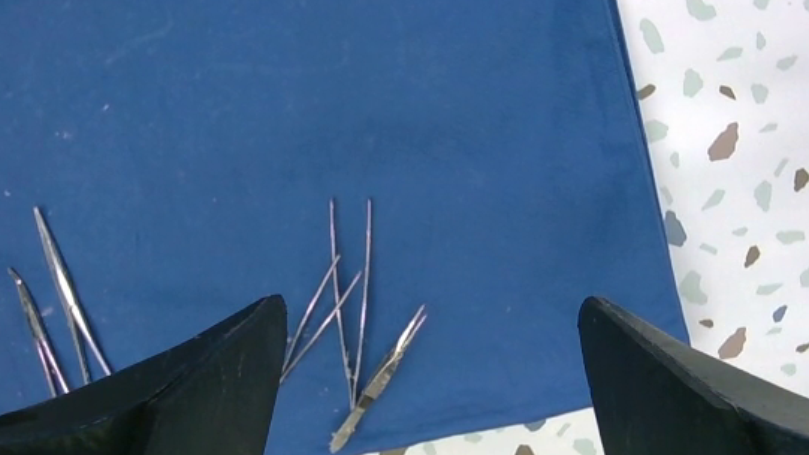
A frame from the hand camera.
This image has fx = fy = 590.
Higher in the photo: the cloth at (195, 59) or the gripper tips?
The cloth at (195, 59).
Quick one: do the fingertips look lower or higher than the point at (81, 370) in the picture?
Higher.
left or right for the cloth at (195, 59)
Left.
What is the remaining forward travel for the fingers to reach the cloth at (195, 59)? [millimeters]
176mm.
